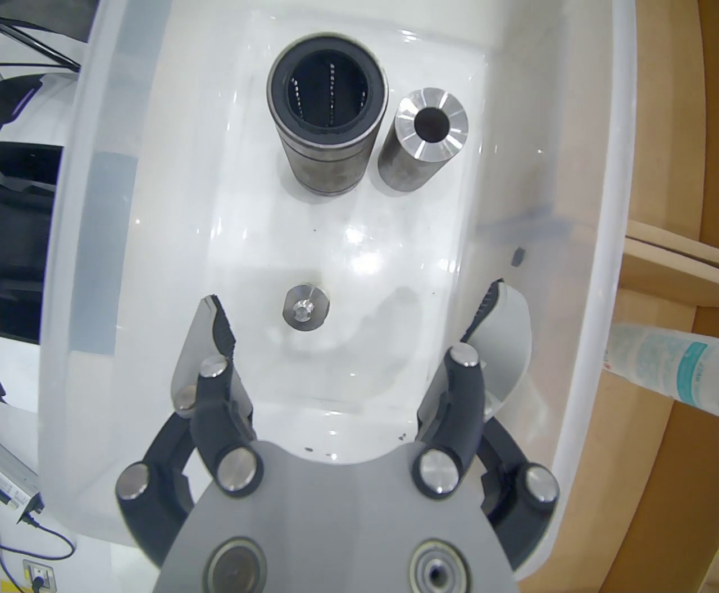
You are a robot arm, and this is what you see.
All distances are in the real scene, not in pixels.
Pixel <624, 147> is how far from pixel <306, 390>? Just about 207 mm.
Estimate the camera's range to pixel <624, 147>. 90 mm or so.
What depth would a depth sensor at the camera report for pixel <408, 402>? It's roughly 193 mm from the lens.
Need the closer of pixel <497, 373> and pixel <318, 18> to the camera. Pixel <497, 373>, by the look of it.
Camera-to-pixel <615, 383> range? Depth: 198 mm.
Where along the depth axis is pixel <306, 390>, counting from the camera? It's about 188 mm away.
Checking: how far is pixel <288, 418> from my camera right now? That's 189 mm.
I'd like to know the distance between pixel <318, 18> and pixel <408, 402>. ~276 mm
